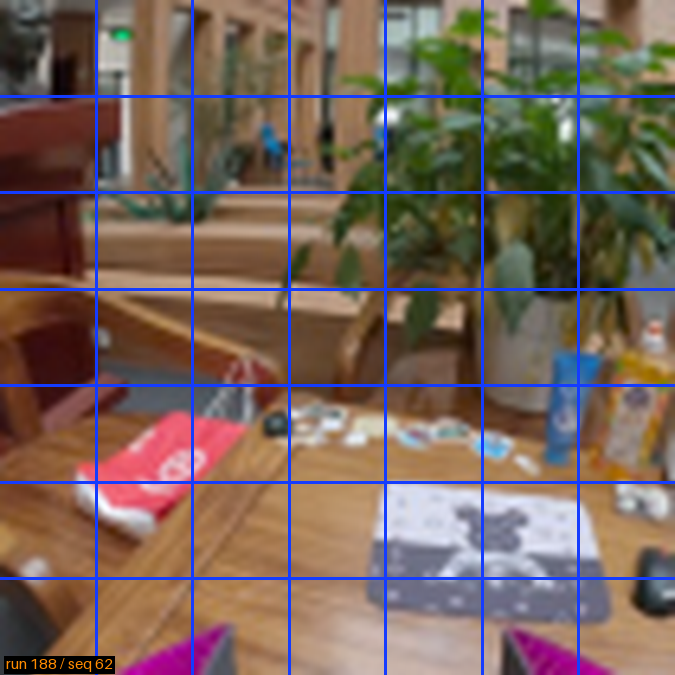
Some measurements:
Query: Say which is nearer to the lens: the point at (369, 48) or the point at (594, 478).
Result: the point at (594, 478)
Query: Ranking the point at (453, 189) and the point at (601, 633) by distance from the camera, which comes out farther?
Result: the point at (453, 189)
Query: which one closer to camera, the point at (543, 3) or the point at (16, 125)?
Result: the point at (543, 3)
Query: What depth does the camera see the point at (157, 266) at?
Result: 2606 millimeters
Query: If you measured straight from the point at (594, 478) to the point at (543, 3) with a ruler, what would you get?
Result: 858 millimeters
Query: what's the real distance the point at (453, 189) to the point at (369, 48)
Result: 3979 millimeters
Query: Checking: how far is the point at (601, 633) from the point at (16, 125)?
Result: 1639 millimeters
